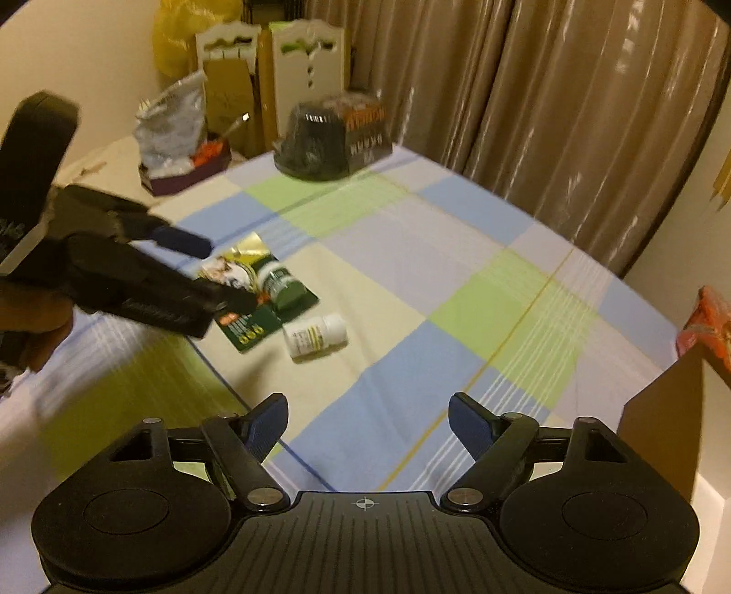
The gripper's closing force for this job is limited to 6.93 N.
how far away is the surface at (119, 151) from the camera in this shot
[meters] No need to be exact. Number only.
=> 1.02
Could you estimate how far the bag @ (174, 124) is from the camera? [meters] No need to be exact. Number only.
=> 0.82
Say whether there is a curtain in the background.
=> Yes, a brownish curtain hangs in the background.
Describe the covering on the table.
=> Pastel checked cloth with coloured lines
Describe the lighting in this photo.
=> Soft, fairly even indoor light
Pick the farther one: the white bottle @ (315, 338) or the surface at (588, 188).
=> surface at (588, 188)
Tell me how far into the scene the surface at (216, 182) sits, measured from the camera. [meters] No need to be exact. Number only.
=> 0.41
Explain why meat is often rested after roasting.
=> Resting lets the juices settle back through the meat so that fewer run out when it is cut.
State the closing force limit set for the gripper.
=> The closing force limit is 6.93 N.
